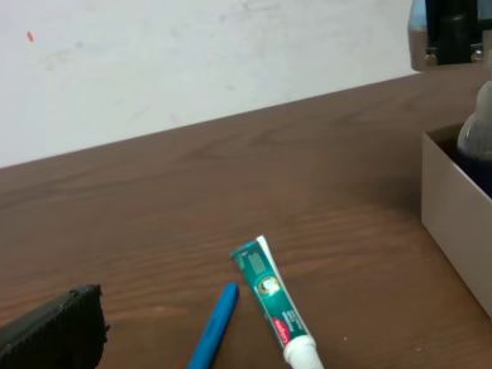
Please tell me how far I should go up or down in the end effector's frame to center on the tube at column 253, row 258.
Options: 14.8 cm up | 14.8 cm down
14.8 cm down
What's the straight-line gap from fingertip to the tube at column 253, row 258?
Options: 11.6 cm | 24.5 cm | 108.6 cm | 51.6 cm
24.5 cm
